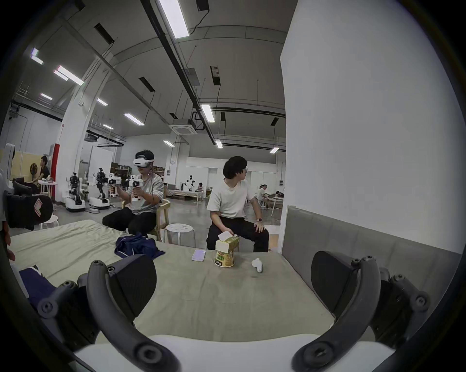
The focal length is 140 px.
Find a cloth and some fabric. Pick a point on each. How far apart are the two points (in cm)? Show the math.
Cloth: at (227, 200), depth ≈ 140.4 cm
Fabric: at (153, 185), depth ≈ 137.4 cm
Offset across the image ≈ 84.6 cm
Depth offset = 140.4 − 137.4 = 3.0 cm
Straight-line distance = √(offset across the image² + depth offset²) = √(84.6² + 3.0²) = 84.7 cm
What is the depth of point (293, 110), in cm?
122.5
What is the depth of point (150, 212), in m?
1.314
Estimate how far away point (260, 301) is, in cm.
44.9
